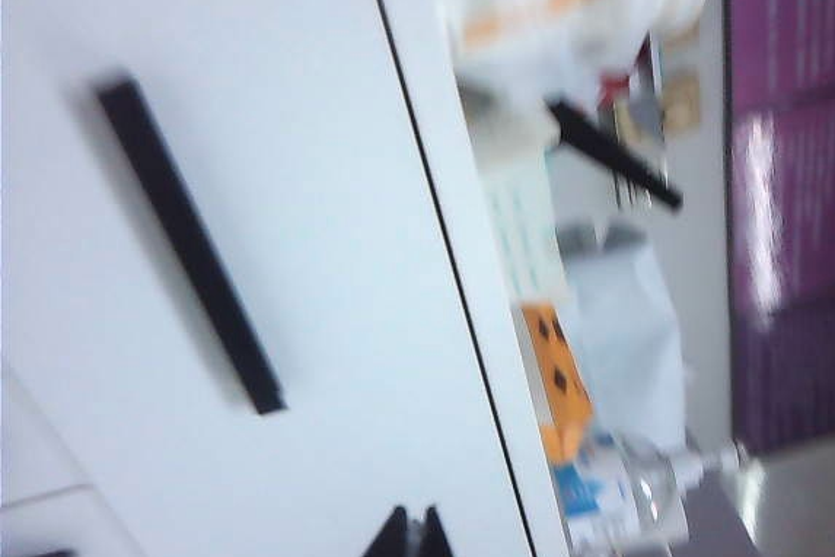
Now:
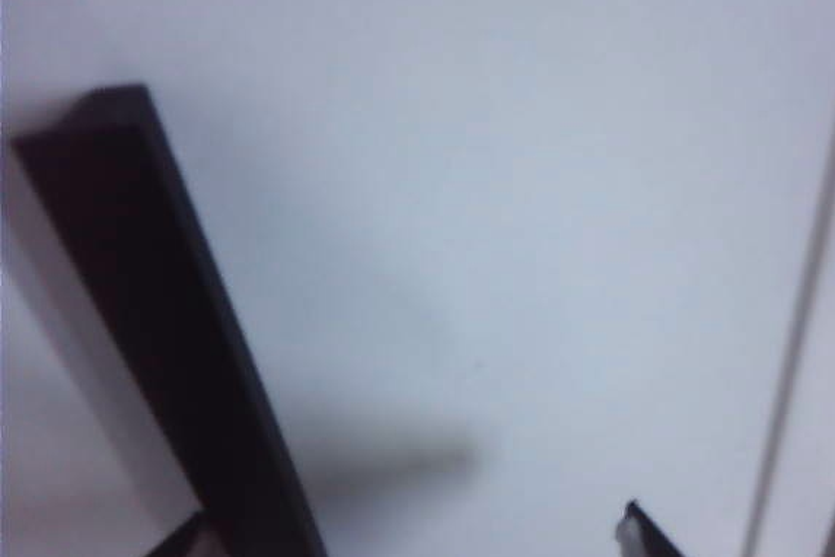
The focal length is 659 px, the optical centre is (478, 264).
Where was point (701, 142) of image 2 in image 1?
[333, 65]
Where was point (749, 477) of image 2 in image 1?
[442, 250]
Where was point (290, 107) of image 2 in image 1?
[151, 68]
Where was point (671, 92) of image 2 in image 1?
[310, 45]
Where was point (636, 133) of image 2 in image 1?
[302, 64]
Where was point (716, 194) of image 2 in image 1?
[351, 89]
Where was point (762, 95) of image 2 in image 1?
[351, 42]
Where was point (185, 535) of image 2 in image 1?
on the gripper
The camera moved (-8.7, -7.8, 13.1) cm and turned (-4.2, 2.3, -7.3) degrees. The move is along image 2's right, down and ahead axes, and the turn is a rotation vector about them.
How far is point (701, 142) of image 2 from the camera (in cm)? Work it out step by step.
In image 1: (333, 65)
Lens distortion: small
With the camera's turn undone = (333, 65) rotated by (4.2, -2.3, 7.3) degrees = (331, -10)
Parallax in x = 331 − 701 = -370 px
Pixels from centre = 331 − 478 = -147 px
Depth = (focal length × move right − pixels from centre × move ahead) ÷ parallax = (659 × (-8.7) − (-147) × 13.1) ÷ (-370) = (-5733.3 − (-1925.7)) ÷ (-370) = -3807.6 ÷ (-370) = 10.3 cm
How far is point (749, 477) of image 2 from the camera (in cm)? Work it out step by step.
In image 1: (442, 250)
Lens distortion: small
With the camera's turn undone = (442, 250) rotated by (4.2, -2.3, 7.3) degrees = (420, 195)
Parallax in x = 420 − 749 = -329 px
Pixels from centre = 420 − 478 = -58 px
Depth = (focal length × move right − pixels from centre × move ahead) ÷ parallax = (659 × (-8.7) − (-58) × 13.1) ÷ (-329) = (-5733.3 − (-759.8)) ÷ (-329) = -4973.5 ÷ (-329) = 15.1 cm
